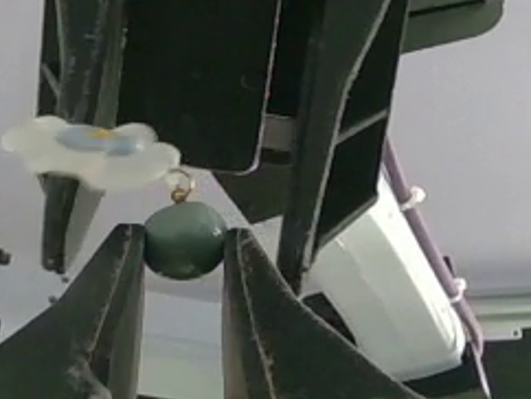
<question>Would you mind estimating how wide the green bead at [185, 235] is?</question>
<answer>about 13 millimeters</answer>
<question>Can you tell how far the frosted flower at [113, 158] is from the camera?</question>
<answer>about 155 millimeters</answer>
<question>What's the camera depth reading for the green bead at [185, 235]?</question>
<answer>about 138 millimeters</answer>
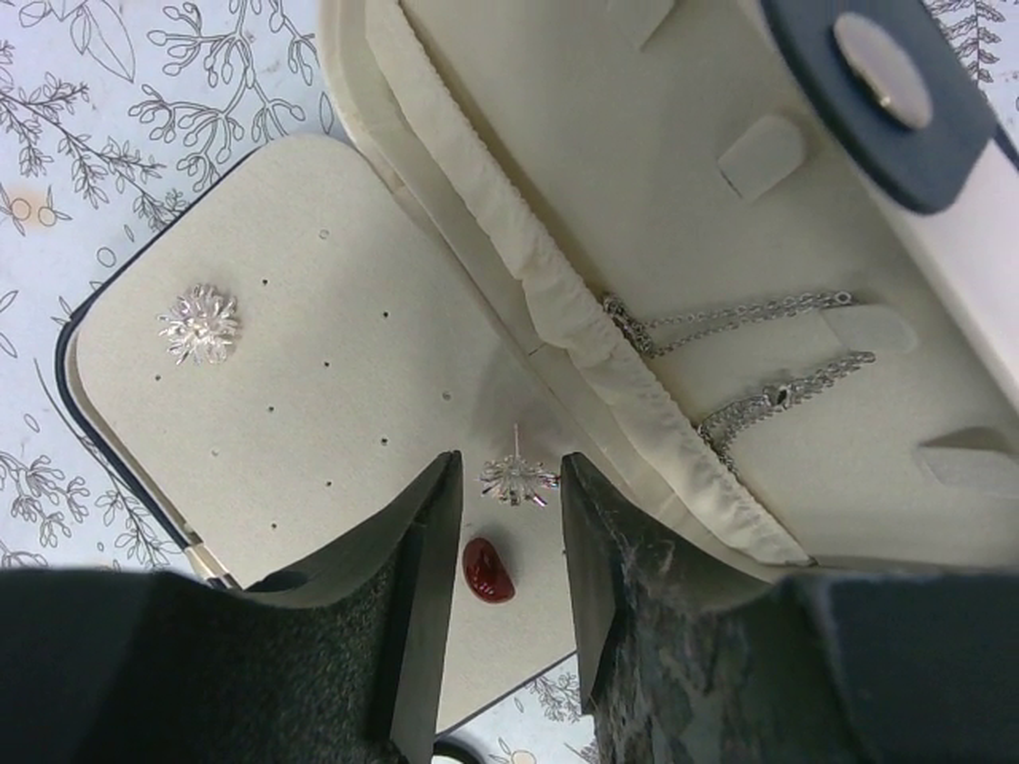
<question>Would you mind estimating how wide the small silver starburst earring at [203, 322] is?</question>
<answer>about 19 millimeters</answer>
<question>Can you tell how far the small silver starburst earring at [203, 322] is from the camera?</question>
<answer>about 159 millimeters</answer>
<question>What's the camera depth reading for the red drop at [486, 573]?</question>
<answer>about 161 millimeters</answer>
